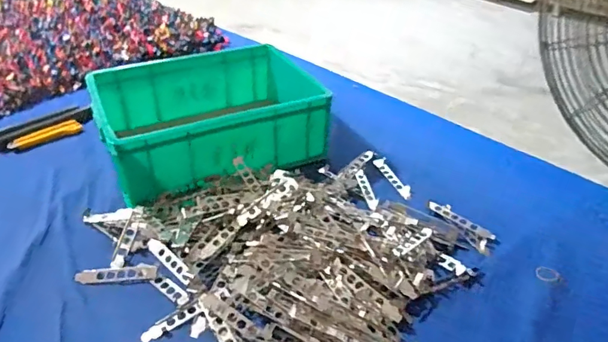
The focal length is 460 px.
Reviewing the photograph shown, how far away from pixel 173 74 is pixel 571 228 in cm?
84.7

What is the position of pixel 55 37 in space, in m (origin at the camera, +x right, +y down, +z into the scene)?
(-0.804, -0.433, 1.502)

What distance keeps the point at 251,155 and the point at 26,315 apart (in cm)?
43.6

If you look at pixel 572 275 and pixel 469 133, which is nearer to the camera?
pixel 572 275

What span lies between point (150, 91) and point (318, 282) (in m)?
0.617

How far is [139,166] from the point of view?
77.0 cm

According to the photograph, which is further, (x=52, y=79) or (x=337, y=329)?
(x=52, y=79)

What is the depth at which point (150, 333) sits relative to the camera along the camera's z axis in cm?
60.6

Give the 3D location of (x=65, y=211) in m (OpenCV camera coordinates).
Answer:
(-0.420, 0.072, 0.817)

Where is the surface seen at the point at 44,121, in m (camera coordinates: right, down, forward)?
(-0.596, -0.113, 1.065)

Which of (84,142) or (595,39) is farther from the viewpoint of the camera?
(84,142)

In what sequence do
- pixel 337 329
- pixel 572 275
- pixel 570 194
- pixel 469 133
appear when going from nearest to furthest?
pixel 337 329
pixel 572 275
pixel 570 194
pixel 469 133

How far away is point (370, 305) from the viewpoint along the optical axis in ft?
2.025

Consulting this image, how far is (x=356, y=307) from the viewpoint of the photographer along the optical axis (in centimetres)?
61.4

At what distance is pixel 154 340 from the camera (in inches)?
23.69

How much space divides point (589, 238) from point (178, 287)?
26.50 inches

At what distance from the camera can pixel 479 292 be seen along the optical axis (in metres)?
0.668

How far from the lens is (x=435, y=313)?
25.06 inches

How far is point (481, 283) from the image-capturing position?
0.678m

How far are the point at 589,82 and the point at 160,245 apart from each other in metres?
0.777

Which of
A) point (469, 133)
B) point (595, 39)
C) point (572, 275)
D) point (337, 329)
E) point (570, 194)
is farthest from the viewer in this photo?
point (469, 133)

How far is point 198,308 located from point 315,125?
429mm

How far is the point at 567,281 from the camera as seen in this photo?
680 millimetres
